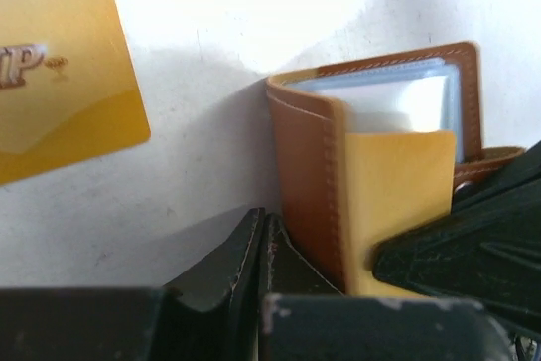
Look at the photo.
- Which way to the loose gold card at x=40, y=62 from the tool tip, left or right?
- left
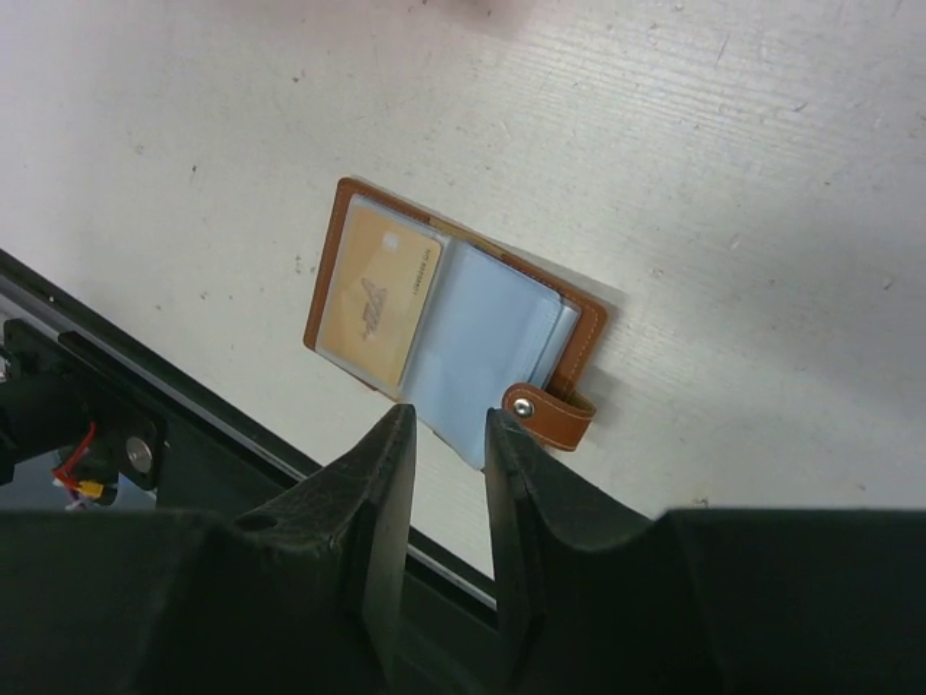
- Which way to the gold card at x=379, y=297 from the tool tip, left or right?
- left
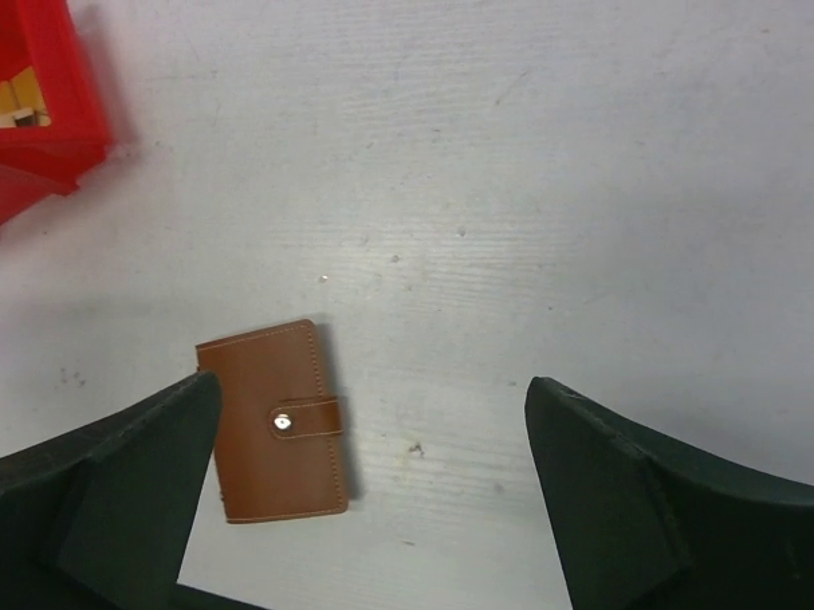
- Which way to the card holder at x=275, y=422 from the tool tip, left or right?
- left
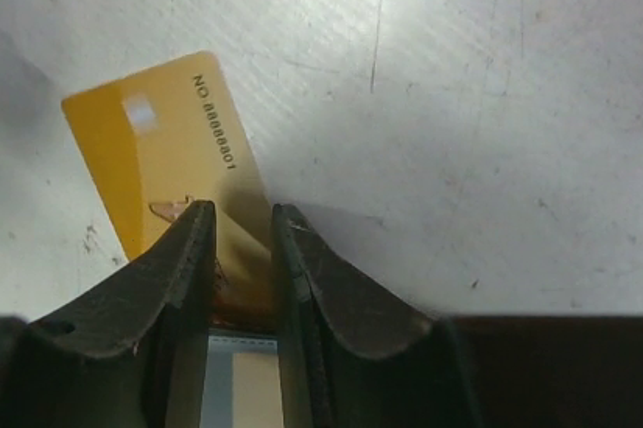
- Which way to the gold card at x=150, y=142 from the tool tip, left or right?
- left
